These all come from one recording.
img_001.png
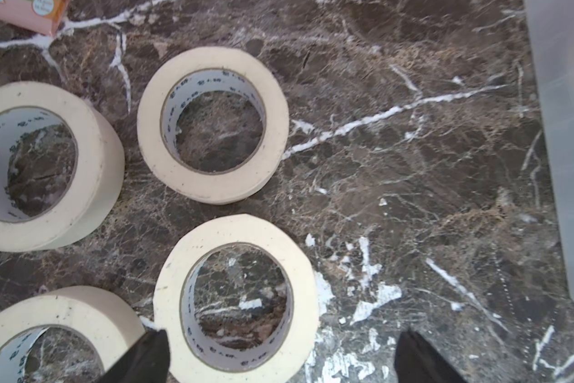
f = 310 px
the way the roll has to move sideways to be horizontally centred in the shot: right.
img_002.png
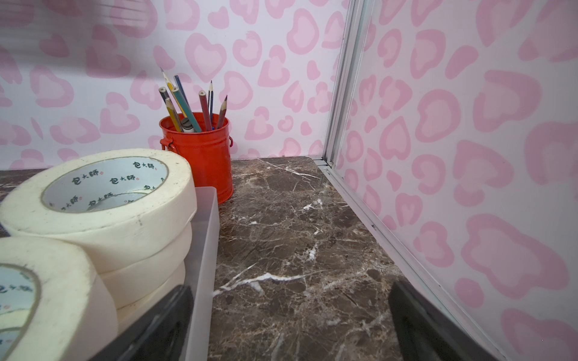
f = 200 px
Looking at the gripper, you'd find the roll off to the left in this shot.
